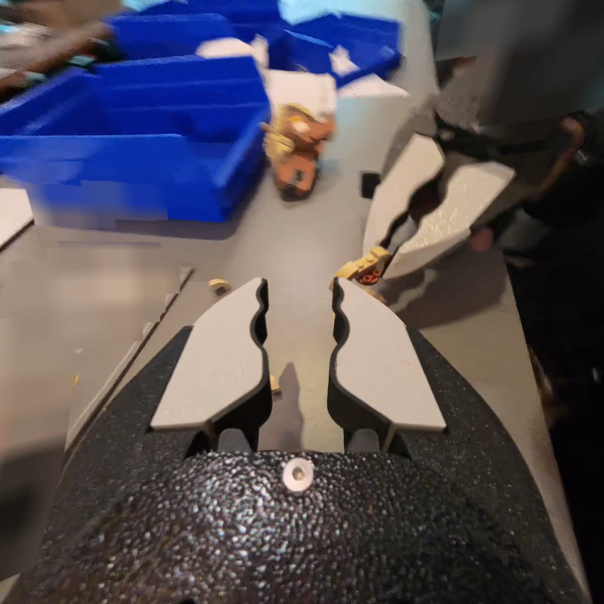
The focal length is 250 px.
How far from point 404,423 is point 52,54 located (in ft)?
7.439

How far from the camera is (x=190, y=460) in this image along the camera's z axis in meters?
0.051

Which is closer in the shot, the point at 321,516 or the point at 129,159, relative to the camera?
the point at 321,516

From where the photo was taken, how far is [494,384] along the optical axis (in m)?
0.178

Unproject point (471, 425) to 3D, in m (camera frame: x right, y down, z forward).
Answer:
(0.041, 0.030, 0.062)

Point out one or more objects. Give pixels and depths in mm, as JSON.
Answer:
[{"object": "brown-and-tan brick model", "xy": [299, 153], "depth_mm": 308}, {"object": "tabletop", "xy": [294, 229], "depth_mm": 287}]

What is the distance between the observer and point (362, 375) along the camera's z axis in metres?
0.074

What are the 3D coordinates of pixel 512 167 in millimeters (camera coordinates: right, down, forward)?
(121, -77, 146)

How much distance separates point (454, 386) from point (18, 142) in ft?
1.353

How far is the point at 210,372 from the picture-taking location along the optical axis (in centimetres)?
7.4

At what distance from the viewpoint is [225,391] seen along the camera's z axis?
0.069 m

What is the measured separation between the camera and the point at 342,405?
0.070m

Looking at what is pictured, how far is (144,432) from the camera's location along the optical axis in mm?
60

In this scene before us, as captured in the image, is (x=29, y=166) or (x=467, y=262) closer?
(x=467, y=262)

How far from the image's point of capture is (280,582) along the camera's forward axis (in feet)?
0.122

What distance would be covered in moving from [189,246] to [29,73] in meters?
1.870

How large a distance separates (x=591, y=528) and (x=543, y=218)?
0.220 meters
